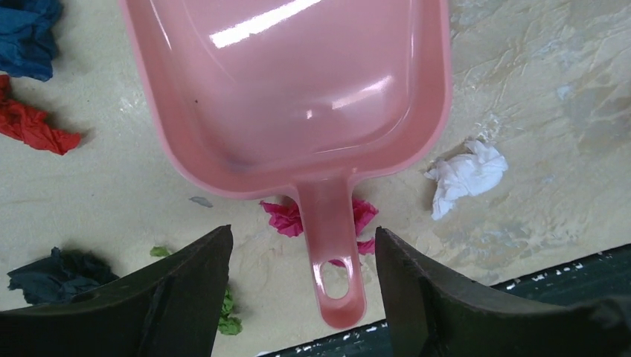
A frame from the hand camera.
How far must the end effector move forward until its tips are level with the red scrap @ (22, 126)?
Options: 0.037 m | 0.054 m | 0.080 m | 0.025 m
0.054 m
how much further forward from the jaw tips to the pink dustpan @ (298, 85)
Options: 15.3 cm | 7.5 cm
7.5 cm
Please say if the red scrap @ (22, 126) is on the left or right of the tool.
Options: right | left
left
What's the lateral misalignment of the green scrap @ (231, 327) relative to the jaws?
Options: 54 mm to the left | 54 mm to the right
54 mm to the left
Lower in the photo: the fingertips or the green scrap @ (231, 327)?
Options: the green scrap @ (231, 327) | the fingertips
the green scrap @ (231, 327)
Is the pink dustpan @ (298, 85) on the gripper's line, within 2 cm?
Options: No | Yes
No
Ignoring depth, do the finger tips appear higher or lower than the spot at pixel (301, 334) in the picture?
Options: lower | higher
higher
